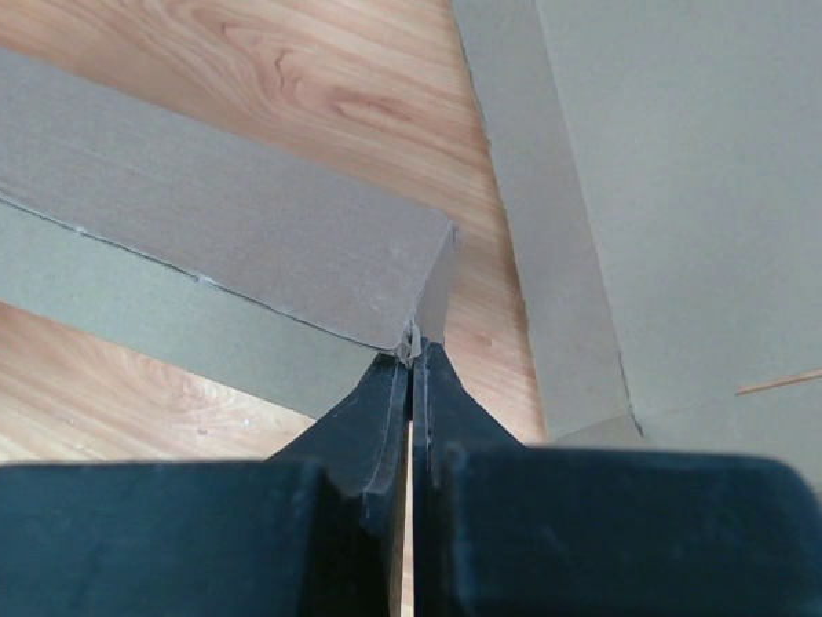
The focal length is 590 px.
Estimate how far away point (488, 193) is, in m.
0.350
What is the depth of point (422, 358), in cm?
12.5
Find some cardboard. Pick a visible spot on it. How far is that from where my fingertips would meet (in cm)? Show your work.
Where the fingertips would meet: pixel (384, 354), depth: about 14.9 cm
Cardboard: pixel (120, 218), depth: about 14.9 cm
Forward = object depth - fingertip depth = 14.9 - 14.9 = 0.0 cm
Right of the fingertips: about -6.7 cm
Down from the fingertips: about -3.4 cm
Straight-line distance = sqrt(forward^2 + right^2 + down^2) = sqrt(0.0^2 + (-6.7)^2 + (-3.4)^2) = 7.5 cm
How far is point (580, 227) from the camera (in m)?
0.343
